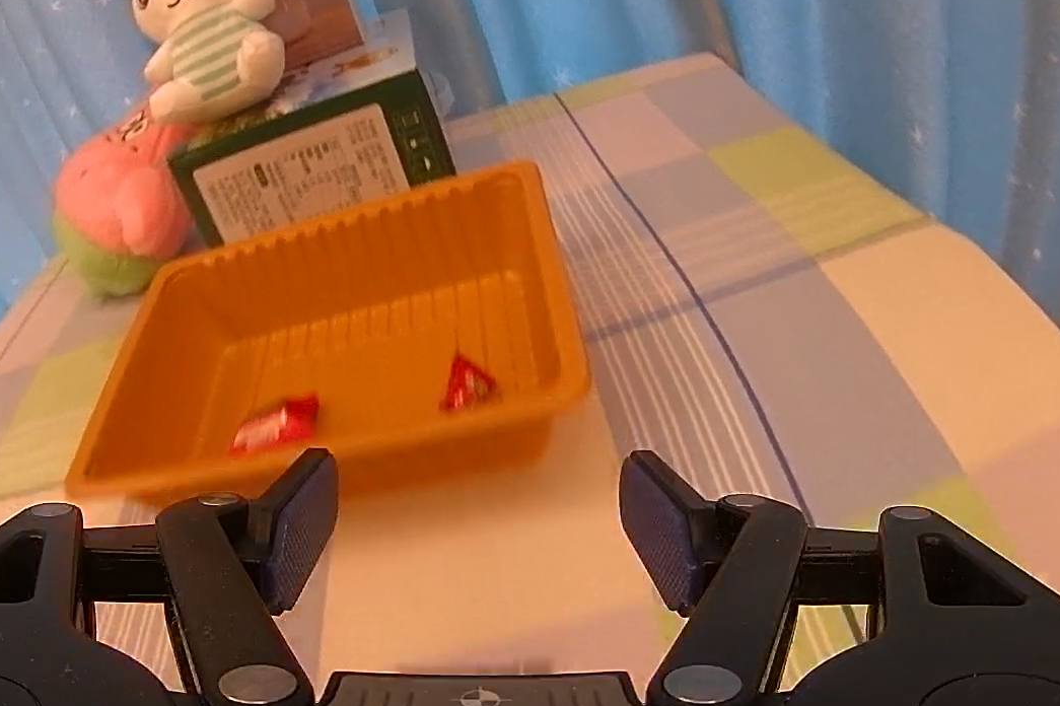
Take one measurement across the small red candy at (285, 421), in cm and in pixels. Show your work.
True size ≈ 4.6 cm
Opposite edges: (235, 434), (318, 413)
Apparent size = sqrt((318 - 235)^2 + (434 - 413)^2) = 86 px
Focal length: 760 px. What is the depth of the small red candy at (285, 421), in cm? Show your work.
Depth = focal length * true size / apparent size = 760 * 4.6 / 86 = 40.7 cm
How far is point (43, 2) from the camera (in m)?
0.838
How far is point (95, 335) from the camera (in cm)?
61.0
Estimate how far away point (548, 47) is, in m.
0.859
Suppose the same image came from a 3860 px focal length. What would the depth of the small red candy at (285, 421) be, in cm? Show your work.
Depth = focal length * true size / apparent size = 3860 * 4.6 / 86 = 206.5 cm
